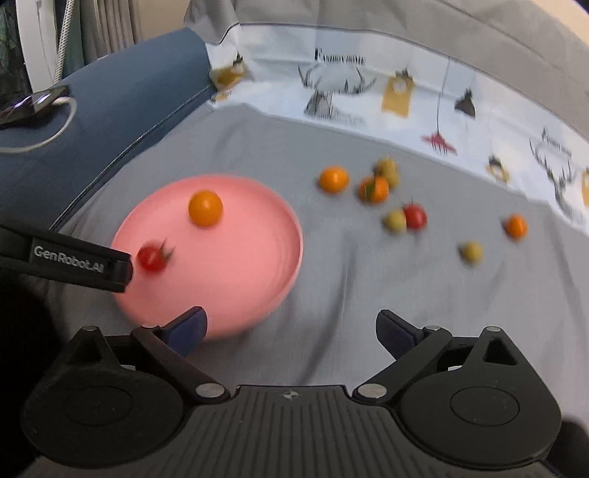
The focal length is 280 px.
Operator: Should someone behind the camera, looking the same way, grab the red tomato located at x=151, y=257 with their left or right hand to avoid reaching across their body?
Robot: Left.
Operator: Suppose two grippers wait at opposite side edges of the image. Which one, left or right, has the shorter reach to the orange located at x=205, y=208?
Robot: Left.
